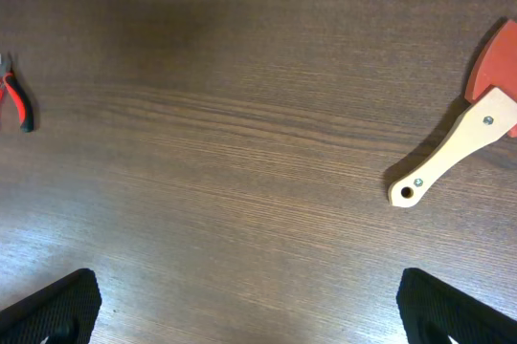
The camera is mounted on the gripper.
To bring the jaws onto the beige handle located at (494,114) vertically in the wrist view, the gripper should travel 0.6 centimetres up.
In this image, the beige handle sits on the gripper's right.
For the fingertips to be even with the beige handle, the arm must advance 18.9 centimetres.
